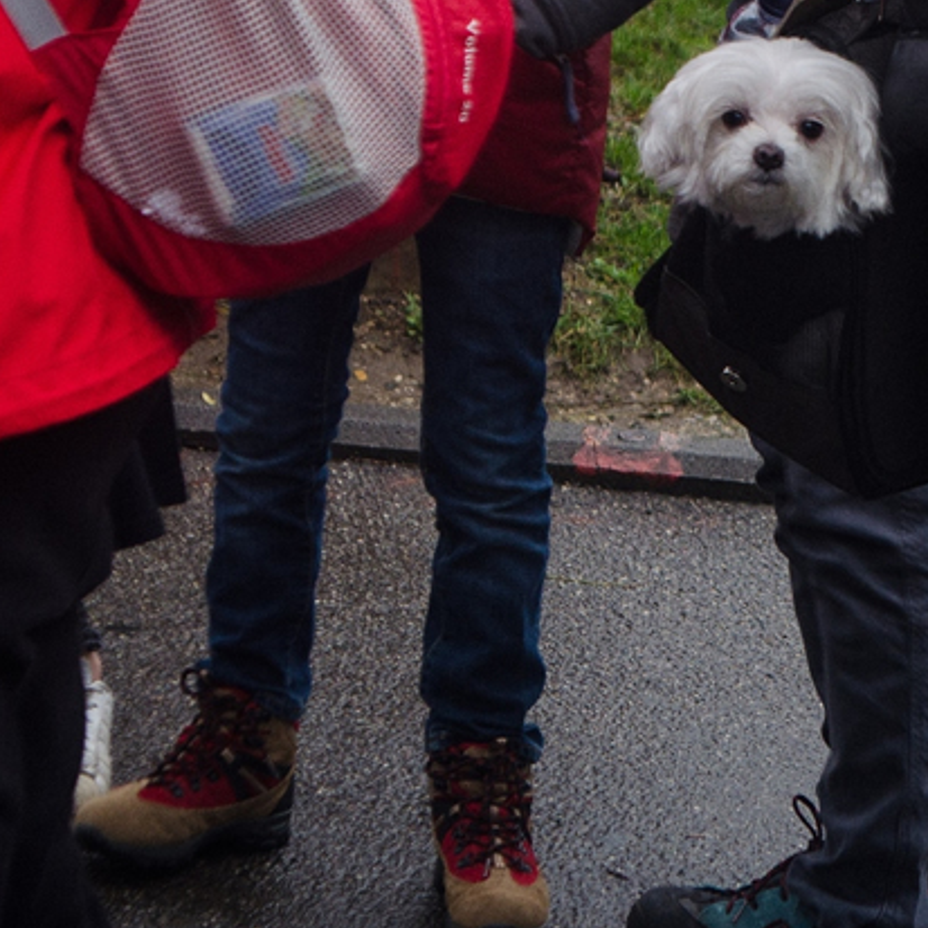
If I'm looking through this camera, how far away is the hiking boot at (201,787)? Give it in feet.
10.2 feet
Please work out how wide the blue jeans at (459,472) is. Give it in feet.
1.1 feet
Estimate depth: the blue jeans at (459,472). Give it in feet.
9.9 feet
